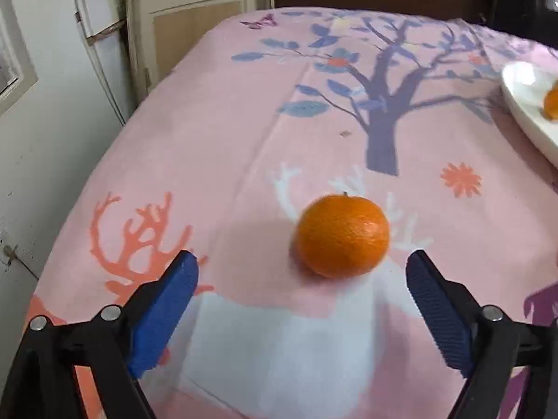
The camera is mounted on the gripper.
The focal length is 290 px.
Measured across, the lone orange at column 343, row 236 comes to 4.6 centimetres.
